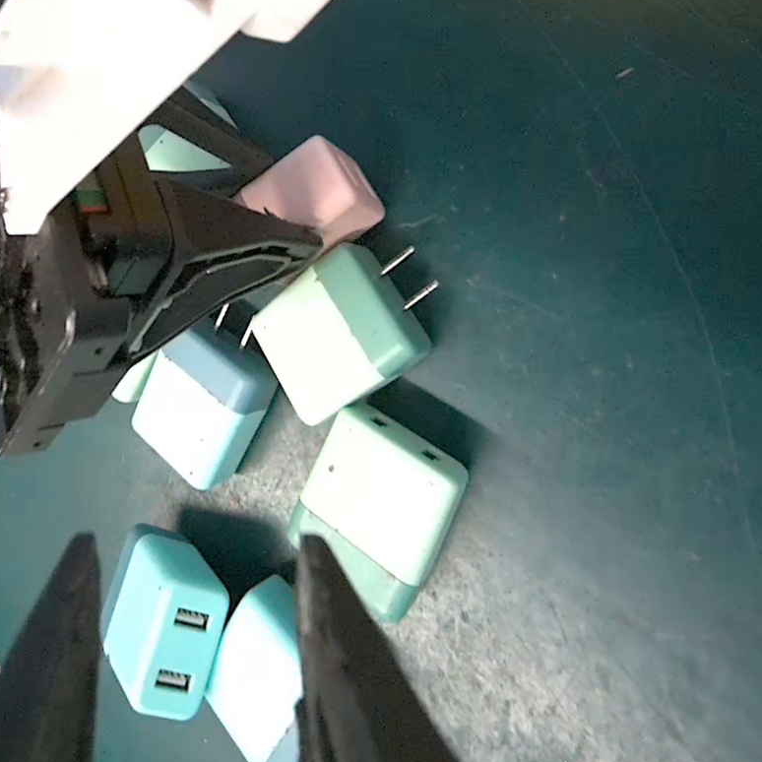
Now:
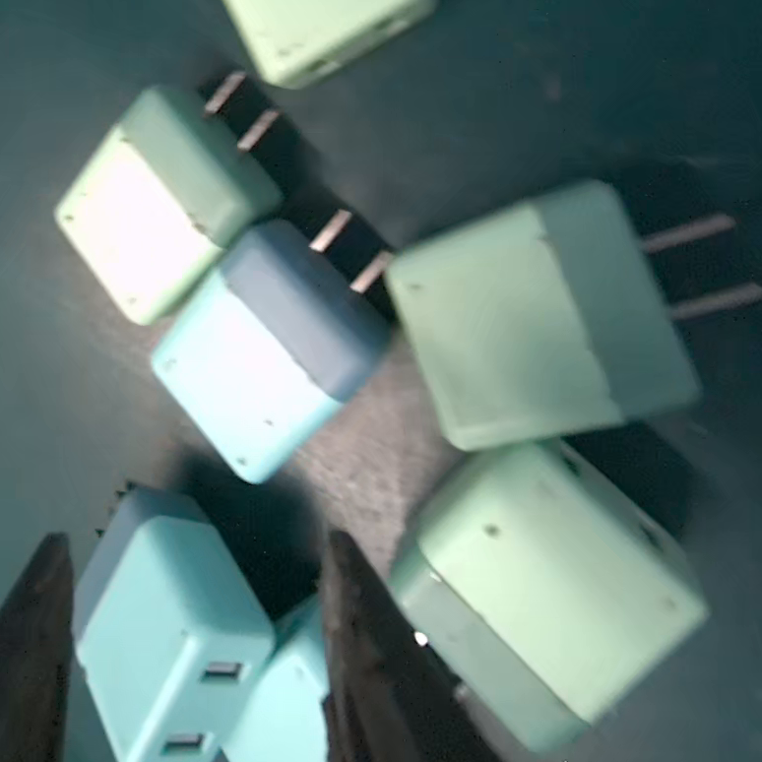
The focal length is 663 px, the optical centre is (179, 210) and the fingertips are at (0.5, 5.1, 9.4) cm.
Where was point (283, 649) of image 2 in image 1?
[237, 607]
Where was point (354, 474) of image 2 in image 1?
[279, 483]
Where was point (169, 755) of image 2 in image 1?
[163, 690]
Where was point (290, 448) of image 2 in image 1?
[219, 456]
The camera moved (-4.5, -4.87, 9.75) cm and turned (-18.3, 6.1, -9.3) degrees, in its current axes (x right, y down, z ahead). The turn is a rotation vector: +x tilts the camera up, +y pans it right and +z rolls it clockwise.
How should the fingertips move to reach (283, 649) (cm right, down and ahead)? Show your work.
In image 1: (237, 607)
Lens distortion: small
Corrected for the turn = (237, 607) rotated by (18.3, -6.1, 9.3) degrees = (122, 357)
Parallax in y = 357 − 649 = -292 px
Pixels from centre = 357 − 210 = 147 px
Depth = (focal length × move down − pixels from centre × move ahead) ÷ parallax = (663 × (-4.87) − 147 × 9.75) ÷ (-292) = (-3228.81 − 1433.25) ÷ (-292) = -4662.06 ÷ (-292) = 16.0 cm
Right of the camera ≈ 2.5 cm
Down from the camera ≈ 9.9 cm
From the fingertips = (right, down, depth) − fingertips = (2.5, 9.9, 16.0) − (0.5, 5.1, 9.4) = (2.0, 4.8, 6.6) cm
Between the fingers? no
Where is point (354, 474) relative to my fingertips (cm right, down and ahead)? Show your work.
In image 1: (279, 483)
Lens distortion: small
Corrected for the turn = (279, 483) rotated by (18.3, -6.1, 9.3) degrees = (177, 263)
Parallax in y = 263 − 474 = -211 px
Pixels from centre = 263 − 210 = 53 px
Depth = (focal length × move down − pixels from centre × move ahead) ÷ parallax = (663 × (-4.87) − 53 × 9.75) ÷ (-211) = (-3228.81 − 516.75) ÷ (-211) = -3745.56 ÷ (-211) = 17.8 cm
Right of the camera ≈ 4.7 cm
Down from the camera ≈ 6.6 cm
From the fingertips = (right, down, depth) − fingertips = (4.7, 6.6, 17.8) − (0.5, 5.1, 9.4) = (4.2, 1.5, 8.4) cm
Between the fingers? no
